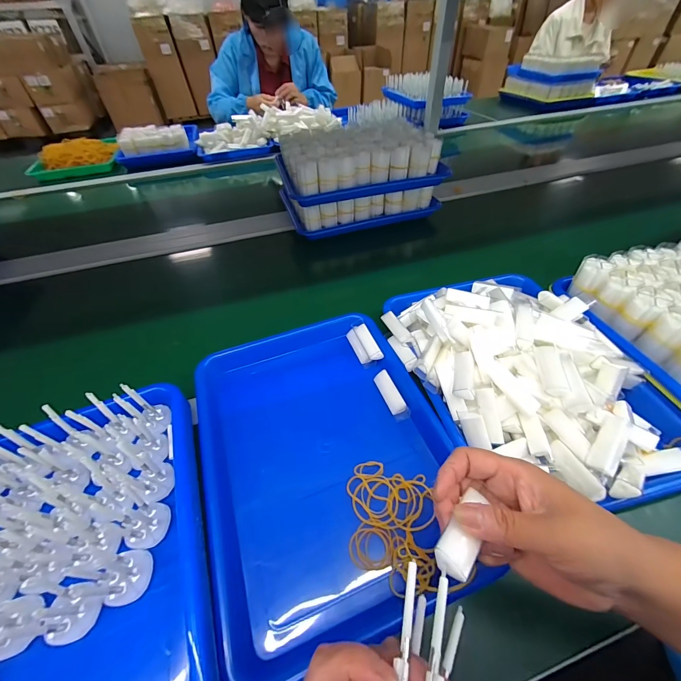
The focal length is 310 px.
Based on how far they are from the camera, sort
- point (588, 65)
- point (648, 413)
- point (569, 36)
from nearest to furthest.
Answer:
point (648, 413) → point (588, 65) → point (569, 36)

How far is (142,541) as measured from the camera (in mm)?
269

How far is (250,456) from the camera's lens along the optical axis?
355mm

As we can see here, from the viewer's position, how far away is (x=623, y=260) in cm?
41.5

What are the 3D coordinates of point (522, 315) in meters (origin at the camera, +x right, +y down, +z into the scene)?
(0.217, -0.029, 0.373)

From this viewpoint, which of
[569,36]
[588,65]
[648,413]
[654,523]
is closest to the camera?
[654,523]

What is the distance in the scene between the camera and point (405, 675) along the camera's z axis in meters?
0.155

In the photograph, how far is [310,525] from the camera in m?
0.318

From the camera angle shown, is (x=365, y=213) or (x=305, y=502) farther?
(x=365, y=213)

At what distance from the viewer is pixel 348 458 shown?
362mm

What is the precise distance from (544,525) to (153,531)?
11.97 inches

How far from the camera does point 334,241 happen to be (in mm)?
719

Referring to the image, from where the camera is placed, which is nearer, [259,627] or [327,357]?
[259,627]

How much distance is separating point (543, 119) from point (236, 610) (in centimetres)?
171.3

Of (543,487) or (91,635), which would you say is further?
(91,635)

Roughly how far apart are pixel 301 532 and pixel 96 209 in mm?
1118

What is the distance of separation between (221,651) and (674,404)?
487 millimetres

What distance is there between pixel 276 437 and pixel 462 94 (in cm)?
132.3

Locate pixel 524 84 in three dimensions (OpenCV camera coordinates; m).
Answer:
(0.766, -1.066, 1.305)

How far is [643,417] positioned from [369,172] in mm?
563

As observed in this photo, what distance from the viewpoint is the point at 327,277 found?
75.5 cm

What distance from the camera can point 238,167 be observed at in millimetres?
1081

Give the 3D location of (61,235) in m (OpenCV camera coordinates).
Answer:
(-0.763, -0.288, 0.855)
